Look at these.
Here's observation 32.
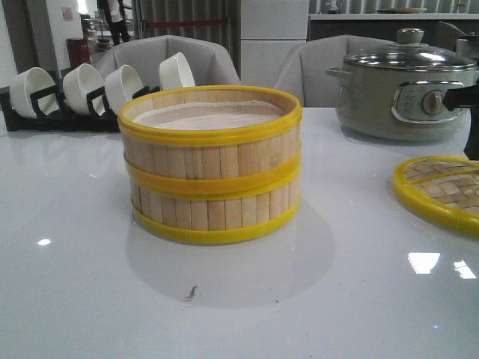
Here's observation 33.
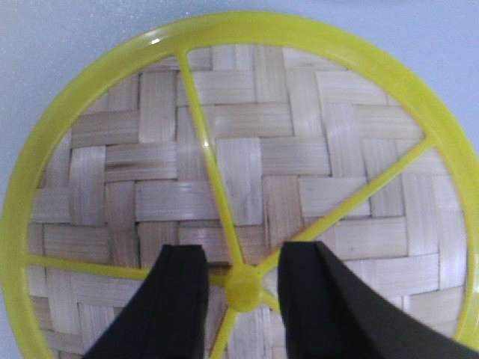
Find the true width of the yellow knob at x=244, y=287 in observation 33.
0.013 m
